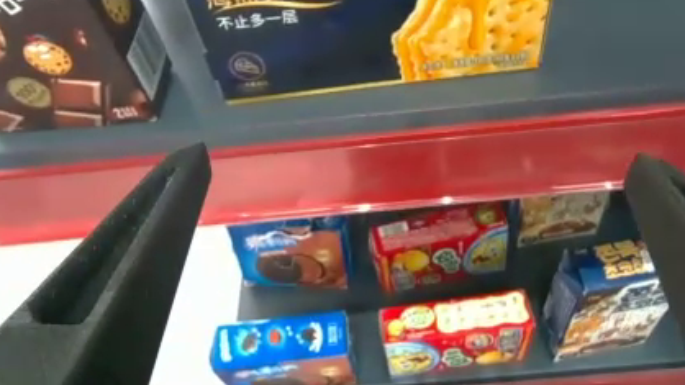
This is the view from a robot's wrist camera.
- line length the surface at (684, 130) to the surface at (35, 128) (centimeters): 30.6
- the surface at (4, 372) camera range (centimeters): 7.2
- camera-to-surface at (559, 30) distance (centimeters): 26.2
